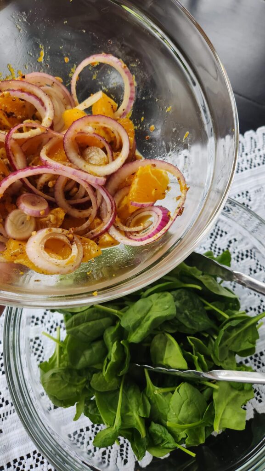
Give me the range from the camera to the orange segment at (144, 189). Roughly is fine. 51 centimetres
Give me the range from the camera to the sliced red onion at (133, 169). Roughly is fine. 52 centimetres
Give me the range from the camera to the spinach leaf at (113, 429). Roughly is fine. 52 centimetres
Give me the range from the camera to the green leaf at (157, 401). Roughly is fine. 53 centimetres
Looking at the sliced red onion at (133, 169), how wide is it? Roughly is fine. 6 centimetres
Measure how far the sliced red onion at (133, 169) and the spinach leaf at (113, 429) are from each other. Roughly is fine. 21 centimetres
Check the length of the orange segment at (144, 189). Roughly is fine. 5 centimetres
